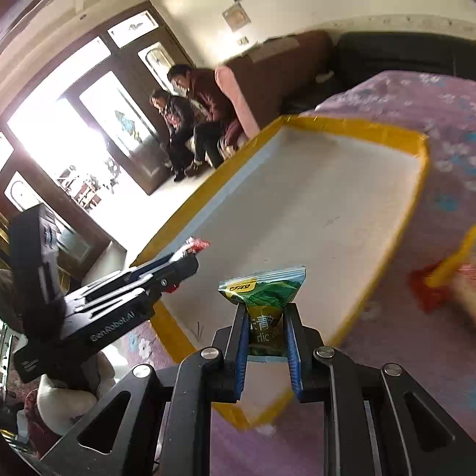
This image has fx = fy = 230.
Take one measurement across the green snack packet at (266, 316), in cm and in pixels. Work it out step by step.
Physical size ≈ 4.6 cm
Endpoints: (260, 272), (272, 355)
Size in pixels = sqrt((272 - 260)^2 + (355 - 272)^2) = 84 px
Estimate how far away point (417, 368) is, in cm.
11.4
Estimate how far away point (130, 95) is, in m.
1.92
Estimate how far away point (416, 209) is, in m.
0.18
